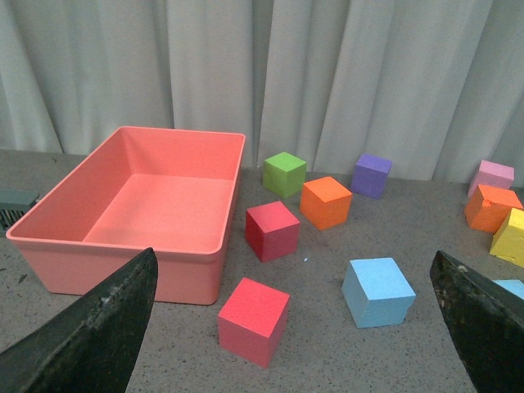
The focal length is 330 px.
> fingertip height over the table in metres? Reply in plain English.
The fingertips are 0.278 m off the table.
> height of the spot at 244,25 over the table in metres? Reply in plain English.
Relative to the table, the height of the spot at 244,25 is 0.292 m.
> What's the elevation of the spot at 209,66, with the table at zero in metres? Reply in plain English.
Relative to the table, the height of the spot at 209,66 is 0.217 m.
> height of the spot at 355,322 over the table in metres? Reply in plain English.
The spot at 355,322 is 0.000 m above the table.
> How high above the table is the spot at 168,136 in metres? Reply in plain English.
Measured up from the table, the spot at 168,136 is at 0.098 m.
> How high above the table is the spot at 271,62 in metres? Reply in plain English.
Relative to the table, the height of the spot at 271,62 is 0.234 m.
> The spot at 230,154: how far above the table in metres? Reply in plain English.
The spot at 230,154 is 0.067 m above the table.
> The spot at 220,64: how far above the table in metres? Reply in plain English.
Measured up from the table, the spot at 220,64 is at 0.222 m.
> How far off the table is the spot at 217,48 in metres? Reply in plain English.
Relative to the table, the height of the spot at 217,48 is 0.251 m.
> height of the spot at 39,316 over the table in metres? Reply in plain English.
Measured up from the table, the spot at 39,316 is at 0.000 m.
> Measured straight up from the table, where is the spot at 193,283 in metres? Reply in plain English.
Relative to the table, the height of the spot at 193,283 is 0.050 m.
